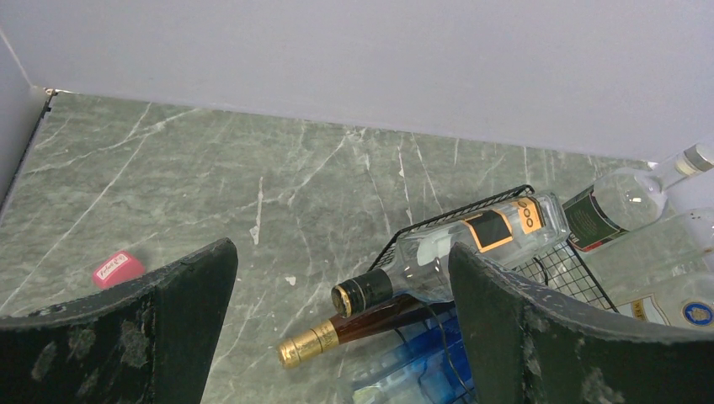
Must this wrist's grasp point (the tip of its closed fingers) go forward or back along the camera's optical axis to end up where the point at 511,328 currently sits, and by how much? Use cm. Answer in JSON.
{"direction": "back", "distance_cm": 6.1}

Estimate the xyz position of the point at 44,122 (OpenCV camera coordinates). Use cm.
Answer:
(-41.1, -10.8, 47.3)

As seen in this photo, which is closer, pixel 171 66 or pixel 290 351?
pixel 290 351

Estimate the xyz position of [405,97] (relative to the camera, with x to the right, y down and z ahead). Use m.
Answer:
(0.079, -0.172, 0.583)

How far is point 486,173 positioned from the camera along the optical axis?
2.110 feet

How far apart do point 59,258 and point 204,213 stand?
0.16m

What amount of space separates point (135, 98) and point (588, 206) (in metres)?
0.68

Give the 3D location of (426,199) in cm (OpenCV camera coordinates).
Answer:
(11.2, -0.8, 58.0)

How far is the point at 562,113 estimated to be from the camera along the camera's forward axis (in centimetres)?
64.9

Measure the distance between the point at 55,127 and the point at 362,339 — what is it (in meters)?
0.48

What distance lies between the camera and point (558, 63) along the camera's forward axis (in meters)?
0.55

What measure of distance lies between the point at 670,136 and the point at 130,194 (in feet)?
3.23

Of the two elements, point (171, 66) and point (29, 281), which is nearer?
point (29, 281)

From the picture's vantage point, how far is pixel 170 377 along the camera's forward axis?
0.10m

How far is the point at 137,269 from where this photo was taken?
38.9 centimetres

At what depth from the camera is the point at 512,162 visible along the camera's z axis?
67.7 cm

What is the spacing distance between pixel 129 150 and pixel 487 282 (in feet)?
1.71

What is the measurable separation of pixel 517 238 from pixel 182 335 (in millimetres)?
334

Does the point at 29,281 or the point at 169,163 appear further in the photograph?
the point at 169,163

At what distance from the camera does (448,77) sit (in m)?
0.56

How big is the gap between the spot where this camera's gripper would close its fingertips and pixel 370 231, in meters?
0.38

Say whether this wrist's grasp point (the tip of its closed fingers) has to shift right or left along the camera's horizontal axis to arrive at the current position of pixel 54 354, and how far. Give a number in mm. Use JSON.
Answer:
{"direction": "left", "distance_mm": 44}

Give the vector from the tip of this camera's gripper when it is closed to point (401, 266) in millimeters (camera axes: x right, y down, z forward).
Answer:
(47, 38, 178)

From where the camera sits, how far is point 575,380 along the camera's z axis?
6.3cm

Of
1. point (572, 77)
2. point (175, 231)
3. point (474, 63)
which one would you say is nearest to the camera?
point (175, 231)

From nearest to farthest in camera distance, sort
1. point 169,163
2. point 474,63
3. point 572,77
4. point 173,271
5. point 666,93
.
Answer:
1. point 173,271
2. point 169,163
3. point 474,63
4. point 572,77
5. point 666,93

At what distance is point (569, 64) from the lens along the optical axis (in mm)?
558
